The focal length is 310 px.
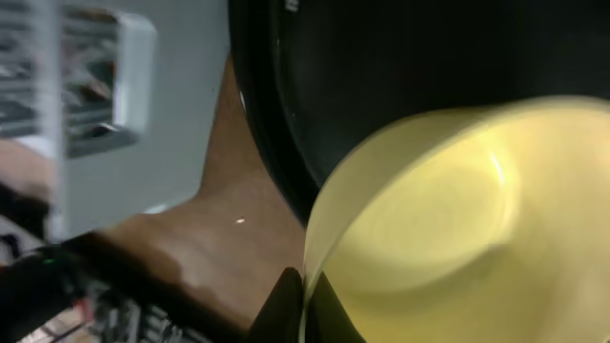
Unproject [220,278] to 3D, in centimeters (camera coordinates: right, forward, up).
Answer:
(-6.7, 25.5, -9.0)

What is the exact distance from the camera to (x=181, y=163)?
199 millimetres

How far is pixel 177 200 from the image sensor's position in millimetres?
217

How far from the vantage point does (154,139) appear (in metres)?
0.168

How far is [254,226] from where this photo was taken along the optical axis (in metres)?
0.226

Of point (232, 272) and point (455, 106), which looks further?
point (232, 272)

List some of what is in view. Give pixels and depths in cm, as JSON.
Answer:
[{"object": "yellow bowl", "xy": [429, 219], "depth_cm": 13.5}]

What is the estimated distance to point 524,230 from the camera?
0.127 m

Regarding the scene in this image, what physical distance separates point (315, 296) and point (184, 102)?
0.462 ft

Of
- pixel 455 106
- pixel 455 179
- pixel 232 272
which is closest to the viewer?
pixel 455 179

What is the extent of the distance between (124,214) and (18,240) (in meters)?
0.199

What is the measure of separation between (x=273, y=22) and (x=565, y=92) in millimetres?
146

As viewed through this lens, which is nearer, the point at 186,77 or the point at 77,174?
the point at 77,174

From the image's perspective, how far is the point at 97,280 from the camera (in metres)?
0.273

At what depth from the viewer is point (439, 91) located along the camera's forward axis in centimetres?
15.5

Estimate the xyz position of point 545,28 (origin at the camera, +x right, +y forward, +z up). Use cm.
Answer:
(10.6, 13.3, 6.2)

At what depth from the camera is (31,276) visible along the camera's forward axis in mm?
258
